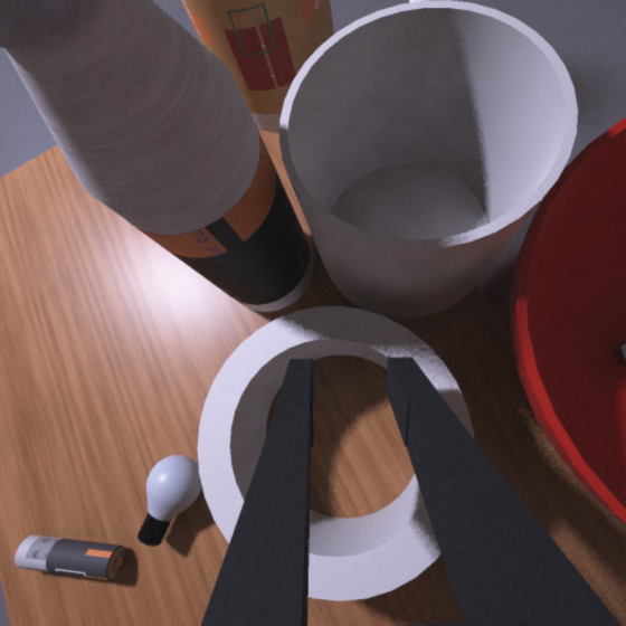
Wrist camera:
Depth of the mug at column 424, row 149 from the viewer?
I'd estimate 7.8 in.
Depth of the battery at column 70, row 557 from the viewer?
I'd estimate 7.2 in.
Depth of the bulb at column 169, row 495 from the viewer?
I'd estimate 6.8 in.
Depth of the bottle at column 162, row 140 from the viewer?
I'd estimate 3.5 in.
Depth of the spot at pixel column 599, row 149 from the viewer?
I'd estimate 5.3 in.
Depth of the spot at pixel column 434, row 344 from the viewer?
I'd estimate 7.5 in.
